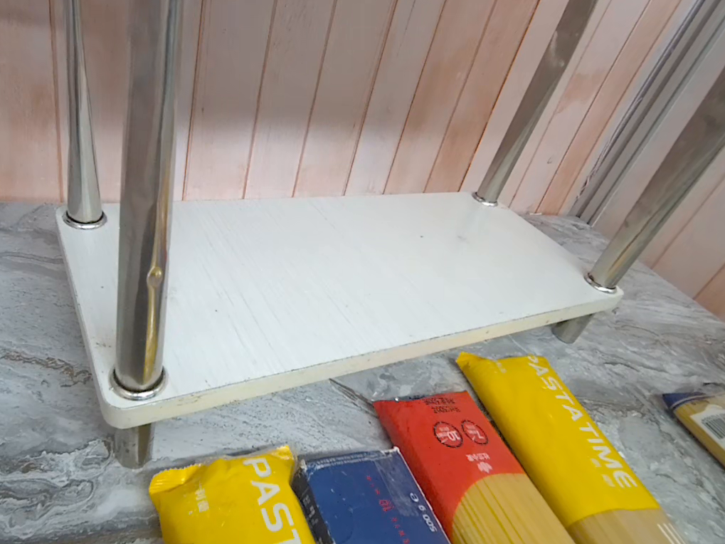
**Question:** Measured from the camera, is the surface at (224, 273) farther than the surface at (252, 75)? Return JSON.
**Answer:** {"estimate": false}

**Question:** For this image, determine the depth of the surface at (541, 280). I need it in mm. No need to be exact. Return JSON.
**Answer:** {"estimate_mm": 494}

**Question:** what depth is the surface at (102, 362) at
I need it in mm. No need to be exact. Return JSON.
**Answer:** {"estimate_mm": 240}

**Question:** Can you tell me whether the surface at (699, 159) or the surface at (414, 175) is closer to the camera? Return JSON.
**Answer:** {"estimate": "surface at (699, 159)"}

